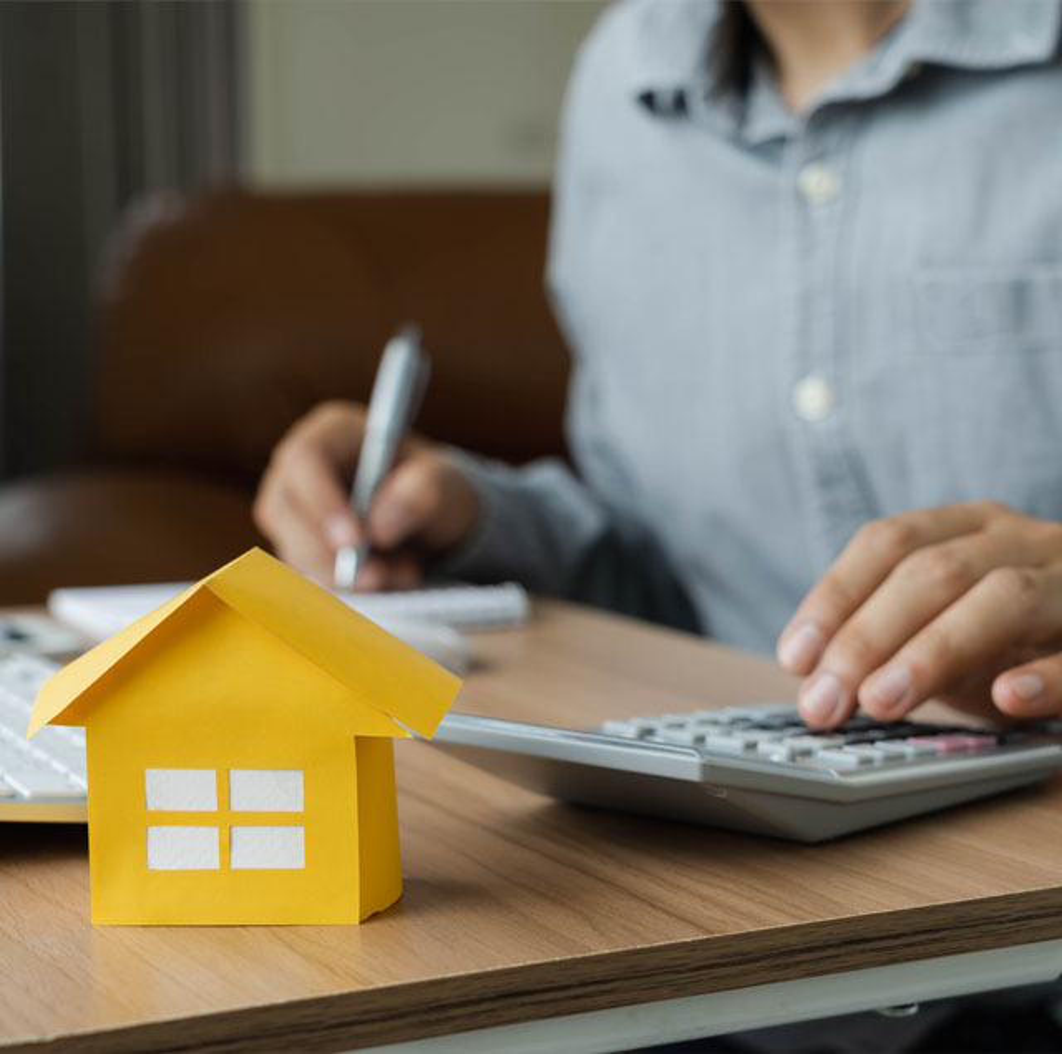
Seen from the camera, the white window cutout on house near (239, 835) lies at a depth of 57.8 centimetres.
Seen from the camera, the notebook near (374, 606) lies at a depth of 86.4 centimetres.
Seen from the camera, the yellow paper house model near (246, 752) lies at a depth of 57.6 centimetres.
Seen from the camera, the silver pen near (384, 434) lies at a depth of 94.7 centimetres.
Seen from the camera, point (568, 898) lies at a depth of 59.3 centimetres.
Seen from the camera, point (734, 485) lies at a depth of 105.6 centimetres.
